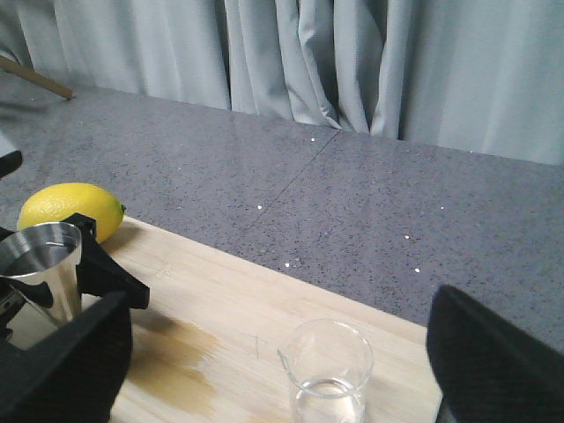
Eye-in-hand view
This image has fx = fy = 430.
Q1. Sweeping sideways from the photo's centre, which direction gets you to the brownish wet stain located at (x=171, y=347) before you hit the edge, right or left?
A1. Left.

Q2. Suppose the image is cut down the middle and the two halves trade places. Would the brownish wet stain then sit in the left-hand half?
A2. No.

